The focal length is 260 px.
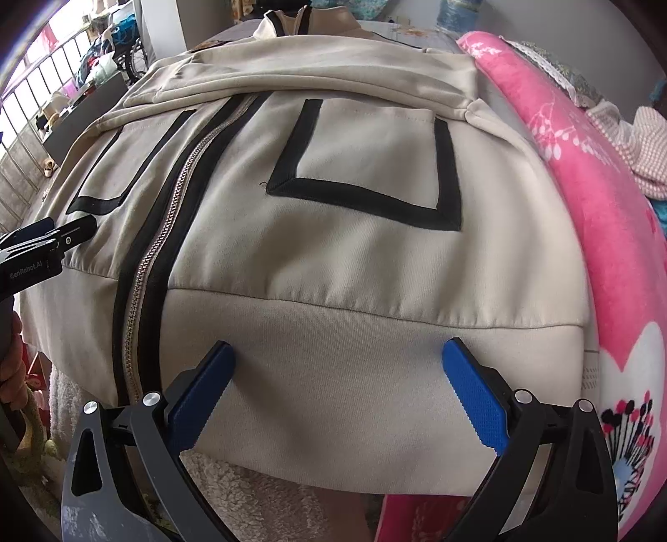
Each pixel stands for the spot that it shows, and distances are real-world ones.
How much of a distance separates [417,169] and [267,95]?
15.4cm

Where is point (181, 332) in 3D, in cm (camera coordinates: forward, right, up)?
(10.3, -7.6, -2.8)

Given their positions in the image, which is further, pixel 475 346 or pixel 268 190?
pixel 268 190

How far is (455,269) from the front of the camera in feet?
0.39

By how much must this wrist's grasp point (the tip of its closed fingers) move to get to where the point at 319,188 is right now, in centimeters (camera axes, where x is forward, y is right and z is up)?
(0.5, -1.2, 8.3)

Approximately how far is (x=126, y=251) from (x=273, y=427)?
129 millimetres

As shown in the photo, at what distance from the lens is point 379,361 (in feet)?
0.35

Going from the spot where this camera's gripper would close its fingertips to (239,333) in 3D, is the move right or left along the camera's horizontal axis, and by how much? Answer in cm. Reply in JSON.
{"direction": "left", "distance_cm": 4.6}

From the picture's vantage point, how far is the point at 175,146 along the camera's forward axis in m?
0.15

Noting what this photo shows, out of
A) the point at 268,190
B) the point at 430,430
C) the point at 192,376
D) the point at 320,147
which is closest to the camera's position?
the point at 192,376

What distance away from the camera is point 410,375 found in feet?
0.35

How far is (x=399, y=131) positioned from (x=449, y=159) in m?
0.04

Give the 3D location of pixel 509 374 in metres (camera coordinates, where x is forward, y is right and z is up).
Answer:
(0.096, 0.081, -0.048)

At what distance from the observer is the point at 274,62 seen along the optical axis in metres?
0.21

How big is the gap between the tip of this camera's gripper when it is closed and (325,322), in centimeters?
2.8

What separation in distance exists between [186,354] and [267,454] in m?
0.06

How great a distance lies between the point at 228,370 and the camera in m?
0.10

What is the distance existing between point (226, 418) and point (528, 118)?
1.405 ft

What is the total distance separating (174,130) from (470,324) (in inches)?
10.49

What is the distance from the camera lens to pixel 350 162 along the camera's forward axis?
0.470ft

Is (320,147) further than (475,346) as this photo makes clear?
Yes

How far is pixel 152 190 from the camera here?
0.438 ft

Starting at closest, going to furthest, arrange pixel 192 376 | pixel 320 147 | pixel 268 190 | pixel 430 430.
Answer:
pixel 192 376 < pixel 430 430 < pixel 268 190 < pixel 320 147

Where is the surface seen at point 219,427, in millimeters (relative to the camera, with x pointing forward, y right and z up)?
(92, -55, -70)

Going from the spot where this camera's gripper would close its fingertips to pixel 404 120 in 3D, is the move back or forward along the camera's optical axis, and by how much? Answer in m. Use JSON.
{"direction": "forward", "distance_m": 0.043}

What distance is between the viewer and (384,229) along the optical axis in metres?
0.13

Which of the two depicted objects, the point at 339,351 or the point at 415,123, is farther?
the point at 415,123
